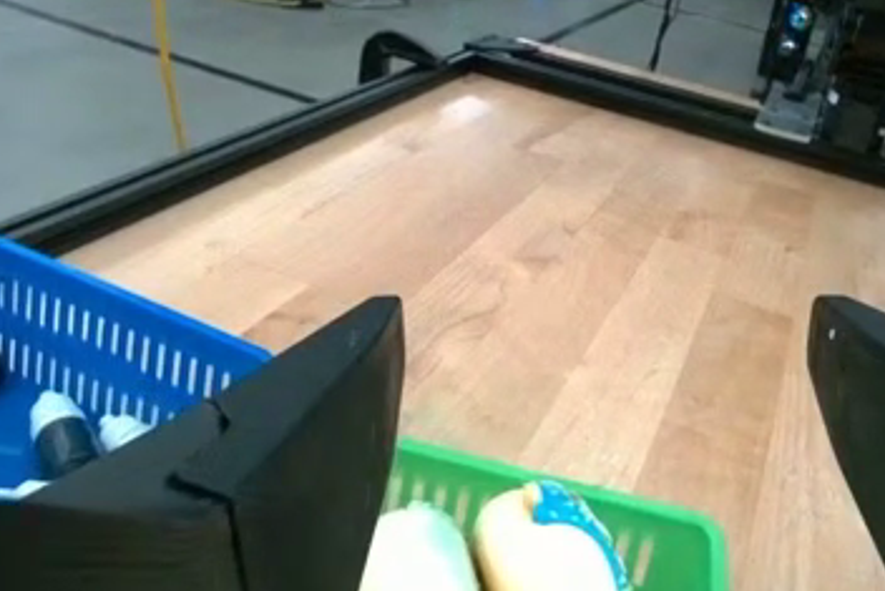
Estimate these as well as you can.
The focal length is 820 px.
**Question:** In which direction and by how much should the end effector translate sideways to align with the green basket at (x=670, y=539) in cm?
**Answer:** Right: 3.1 cm.

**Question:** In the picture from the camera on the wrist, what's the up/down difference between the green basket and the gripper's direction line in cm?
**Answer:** Down: 12.5 cm.

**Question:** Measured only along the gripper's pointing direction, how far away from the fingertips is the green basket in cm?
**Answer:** 9.2 cm.

